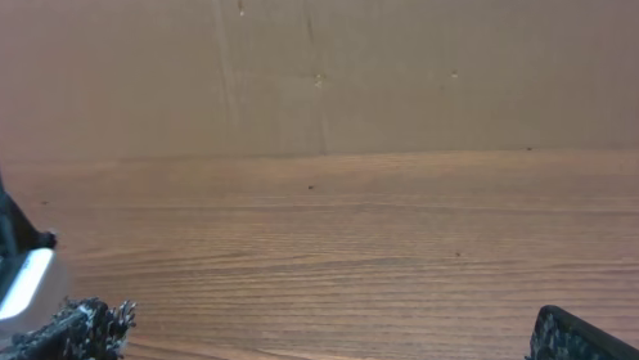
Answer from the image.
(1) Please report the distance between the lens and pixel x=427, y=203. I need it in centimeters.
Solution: 48.1 centimeters
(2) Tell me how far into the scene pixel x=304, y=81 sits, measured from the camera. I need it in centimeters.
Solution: 61.4 centimeters
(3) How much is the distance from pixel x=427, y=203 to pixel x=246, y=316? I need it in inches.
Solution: 9.5 inches
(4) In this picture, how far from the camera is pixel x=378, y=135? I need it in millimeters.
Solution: 620 millimeters
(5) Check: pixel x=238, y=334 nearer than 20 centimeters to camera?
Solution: nope
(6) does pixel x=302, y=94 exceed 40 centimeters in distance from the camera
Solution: yep
